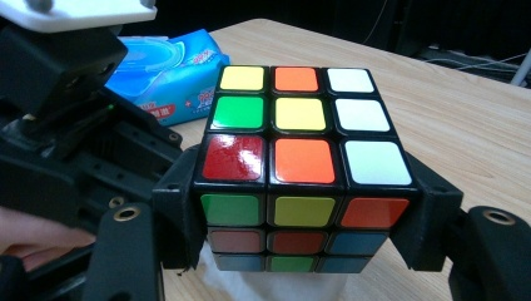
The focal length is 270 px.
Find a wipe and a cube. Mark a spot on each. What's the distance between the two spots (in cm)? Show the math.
Wipe: pixel (276, 285), depth ~ 13.8 cm
Cube: pixel (301, 151), depth ~ 7.7 cm
Gap across the image ~ 6.9 cm
Depth gap = 13.8 - 7.7 = 6.1 cm
Total distance = sqrt(gap across the image**2 + depth gap**2) = sqrt(6.9**2 + 6.1**2) = 9.2 cm
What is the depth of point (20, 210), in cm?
11.0
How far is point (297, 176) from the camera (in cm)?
7.2
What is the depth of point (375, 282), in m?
0.164
